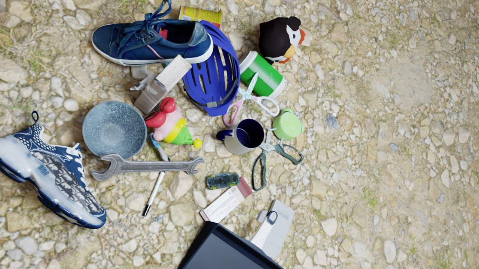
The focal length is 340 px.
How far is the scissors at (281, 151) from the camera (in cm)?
99.8
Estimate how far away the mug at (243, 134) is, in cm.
90.7
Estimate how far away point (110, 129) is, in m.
0.75
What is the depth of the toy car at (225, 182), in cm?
90.1
